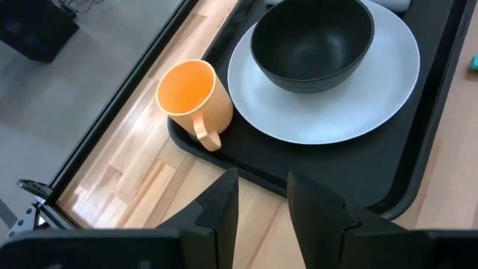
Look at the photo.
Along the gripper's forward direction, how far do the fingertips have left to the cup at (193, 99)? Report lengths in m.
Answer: It's 0.269 m.
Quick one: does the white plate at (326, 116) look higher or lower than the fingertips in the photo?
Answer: The white plate at (326, 116) is higher in the photo.
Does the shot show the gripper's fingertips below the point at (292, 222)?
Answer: No.
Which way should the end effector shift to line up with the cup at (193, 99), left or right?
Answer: Confirmed: left.
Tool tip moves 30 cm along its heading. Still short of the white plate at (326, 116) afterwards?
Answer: No
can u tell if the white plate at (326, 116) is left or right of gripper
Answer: Right.
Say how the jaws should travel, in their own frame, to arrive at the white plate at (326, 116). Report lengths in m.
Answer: Go 0.105 m right, 0.032 m down and 0.224 m forward.
